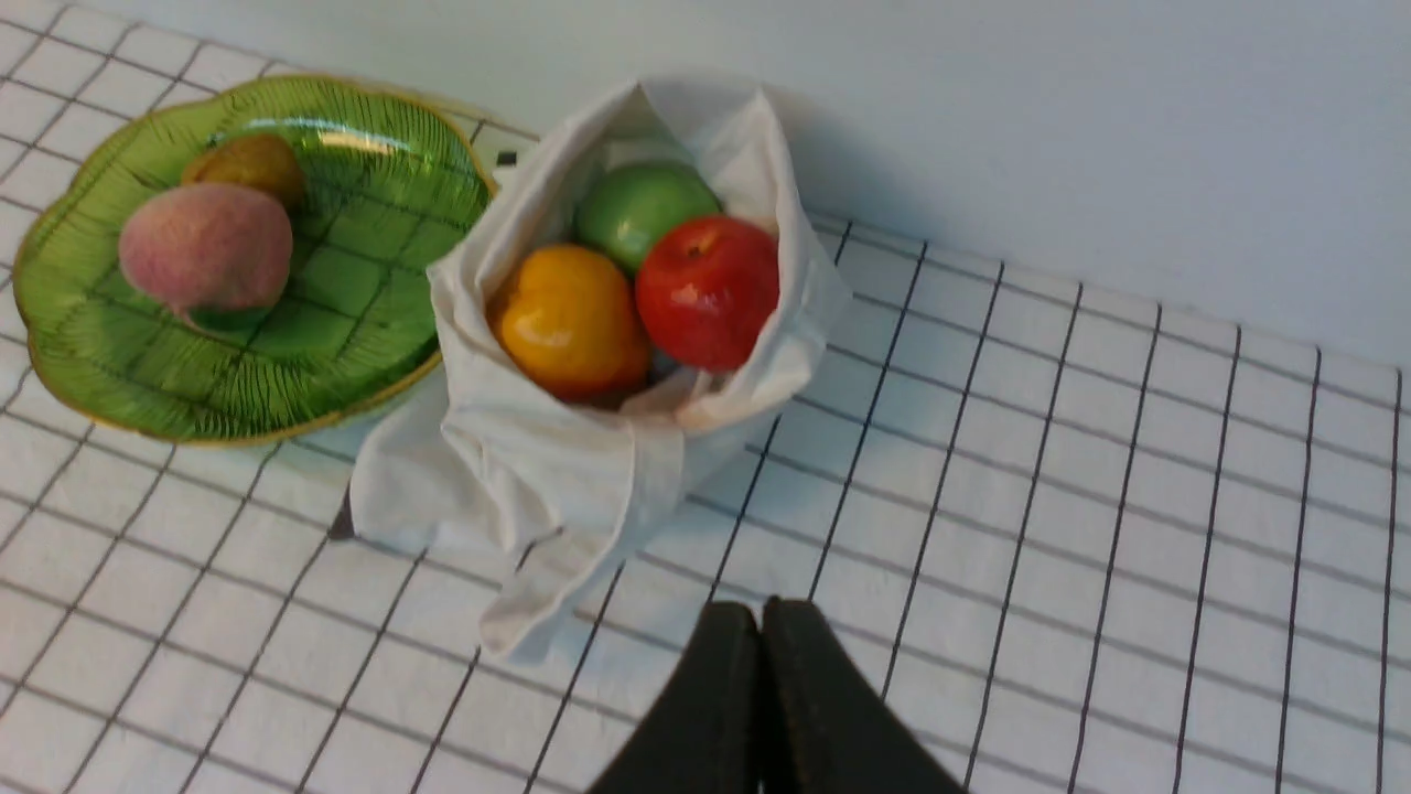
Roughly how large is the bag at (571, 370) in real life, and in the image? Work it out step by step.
True span: about 27.7 cm
Endpoints: (403, 549), (786, 144)
Span in the image = sqrt((786 - 403)^2 + (549 - 144)^2) = 557 px
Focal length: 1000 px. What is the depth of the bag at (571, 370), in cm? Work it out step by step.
Depth = focal length * true span / span in the image = 1000 * 27.7 / 557 = 49.7 cm
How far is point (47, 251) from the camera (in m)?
0.540
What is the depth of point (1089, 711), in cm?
49.8
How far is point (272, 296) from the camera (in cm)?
53.6
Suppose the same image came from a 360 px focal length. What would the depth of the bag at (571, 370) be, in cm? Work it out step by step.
Depth = focal length * true span / span in the image = 360 * 27.7 / 557 = 17.9 cm
